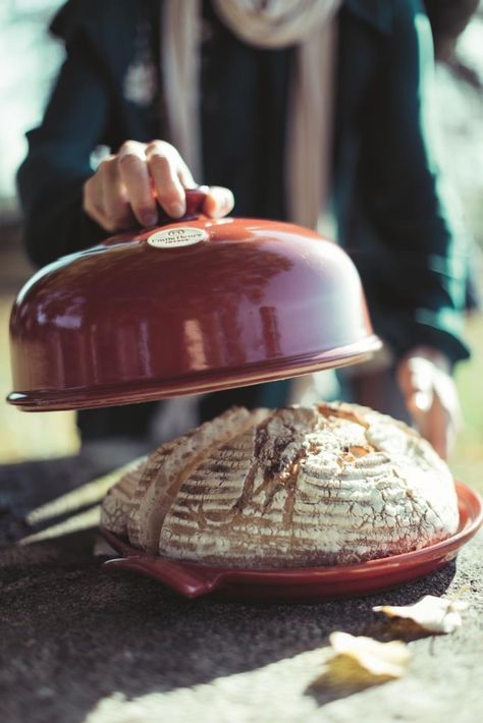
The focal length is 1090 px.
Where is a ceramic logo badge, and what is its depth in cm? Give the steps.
Pixel: (177, 237)
Edges: (148, 240), (207, 233)
Span in the image = √((207 − 148)² + (240 − 233)²) = 59 px
Real span ≈ 4.4 cm
Depth = focal length × real span ÷ span in the image = 1090 × 4.4 ÷ 59 = 81.3 cm
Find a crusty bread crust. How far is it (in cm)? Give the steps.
Pixel: (296, 492)
Edges: (133, 501), (451, 483)
Span in the image = √((451 − 133)² + (501 − 483)²) = 319 px
Real span ≈ 23.5 cm
Depth = focal length × real span ÷ span in the image = 1090 × 23.5 ÷ 319 = 80.3 cm
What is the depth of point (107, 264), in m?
0.799
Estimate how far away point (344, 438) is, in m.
0.838
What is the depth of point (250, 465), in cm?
80.9
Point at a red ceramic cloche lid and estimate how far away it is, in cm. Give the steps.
Pixel: (185, 315)
Edges: (11, 342), (360, 284)
Span in the image = √((360 − 11)² + (342 − 284)²) = 354 px
Real span ≈ 25.7 cm
Depth = focal length × real span ÷ span in the image = 1090 × 25.7 ÷ 354 = 79.1 cm
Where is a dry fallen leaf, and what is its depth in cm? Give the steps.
Pixel: (429, 613)
Edges: (373, 609), (460, 615)
Span in the image = √((460 − 373)² + (615 − 609)²) = 87 px
Real span ≈ 6.0 cm
Depth = focal length × real span ÷ span in the image = 1090 × 6.0 ÷ 87 = 75.2 cm
